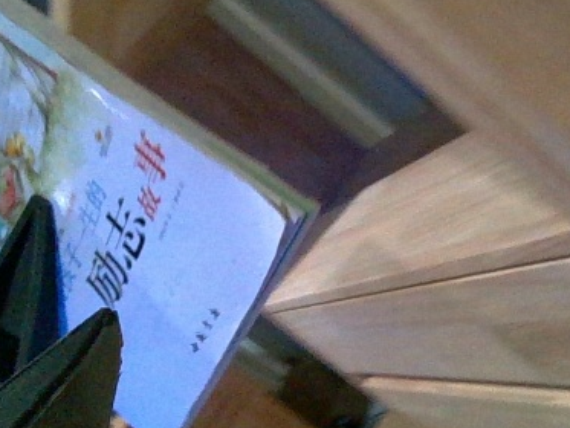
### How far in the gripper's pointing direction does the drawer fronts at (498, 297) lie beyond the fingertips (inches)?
around 10.0 inches

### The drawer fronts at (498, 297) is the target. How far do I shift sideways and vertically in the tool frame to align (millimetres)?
118 millimetres to the right, 202 millimetres down

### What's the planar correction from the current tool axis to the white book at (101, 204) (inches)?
3.5 inches to the left, 1.9 inches down

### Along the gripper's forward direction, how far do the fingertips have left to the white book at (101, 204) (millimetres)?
around 119 millimetres

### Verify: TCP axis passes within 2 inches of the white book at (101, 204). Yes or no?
no

